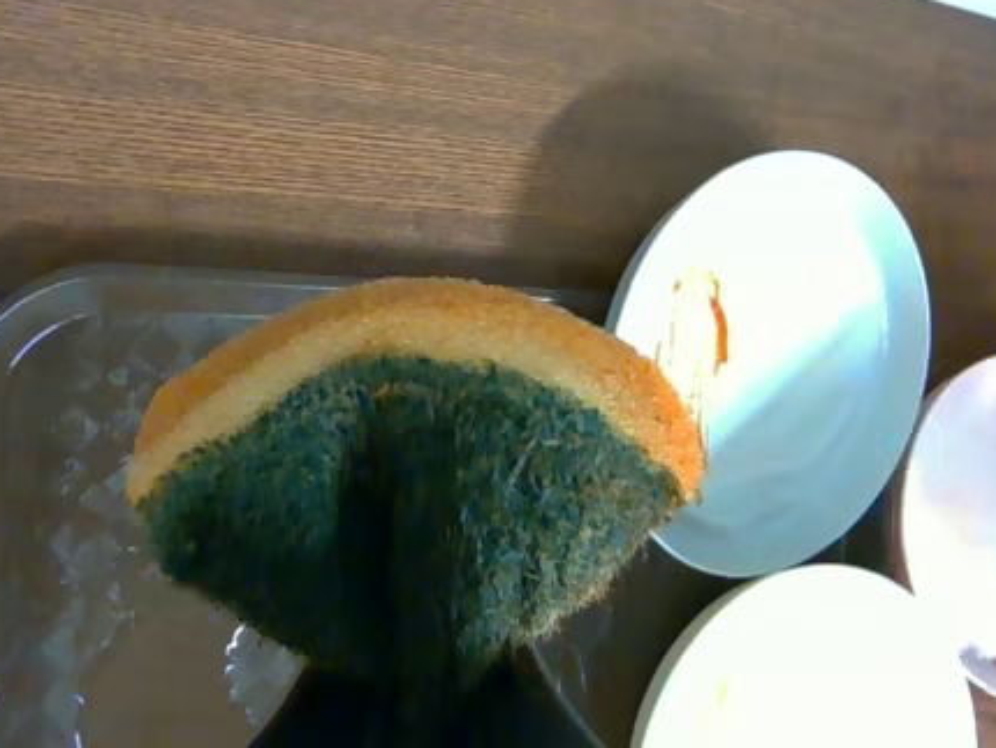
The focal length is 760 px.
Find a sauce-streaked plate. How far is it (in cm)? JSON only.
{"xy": [779, 355], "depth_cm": 36.5}
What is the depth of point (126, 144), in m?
0.261
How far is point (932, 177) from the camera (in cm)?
43.3
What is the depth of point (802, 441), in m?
0.373
